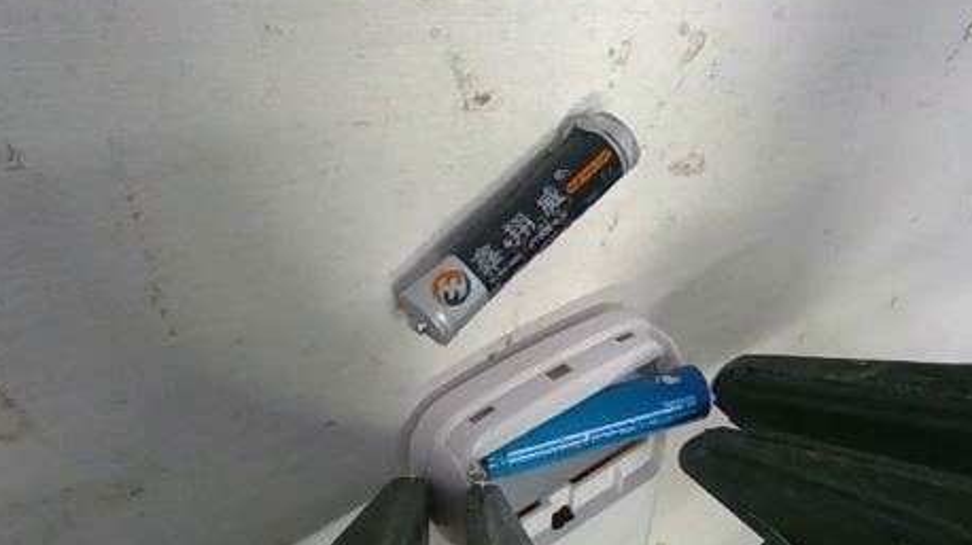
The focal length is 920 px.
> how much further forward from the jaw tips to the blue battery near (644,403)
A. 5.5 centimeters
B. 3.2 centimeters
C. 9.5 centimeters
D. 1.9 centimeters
D
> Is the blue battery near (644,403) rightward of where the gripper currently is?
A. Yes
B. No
A
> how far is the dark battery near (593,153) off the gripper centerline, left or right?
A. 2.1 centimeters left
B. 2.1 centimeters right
B
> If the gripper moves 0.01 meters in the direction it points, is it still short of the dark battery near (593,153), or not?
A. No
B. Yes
B
